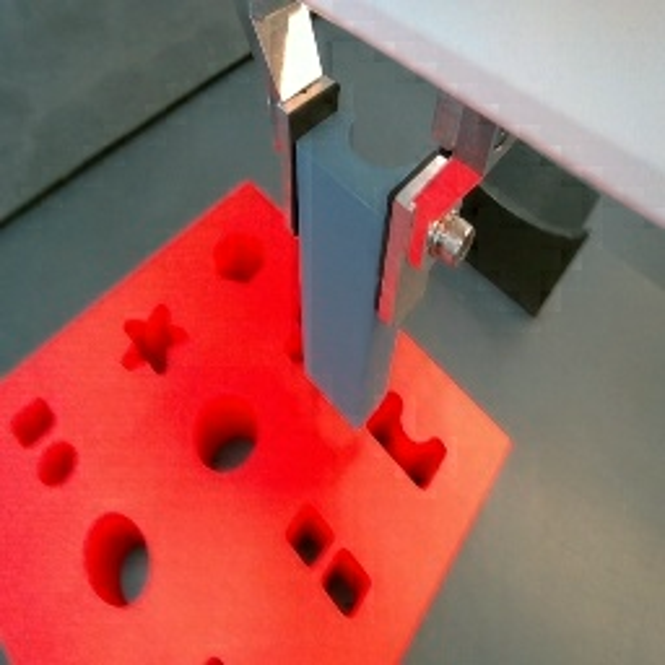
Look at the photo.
Query: Range to the bar near 338,274? Answer in a sentence.
Result: The estimated depth of the bar near 338,274 from the camera is 13.9 centimetres.
Query: Checking: how far is the arch-shaped cut-out near 409,437 from my camera right now? Answer in a sentence.
Result: In camera coordinates, the arch-shaped cut-out near 409,437 has a depth of 23.0 centimetres.
Query: How far is the surface at 476,159 from where the picture was taken? Answer in a sentence.
Result: In this image, the depth of the surface at 476,159 is roughly 9.8 centimetres.
Query: How far away does the board near 157,559 sit from the point where this was shot? Answer in a sentence.
Result: The distance between the camera and the board near 157,559 comes out to 19.4 centimetres.
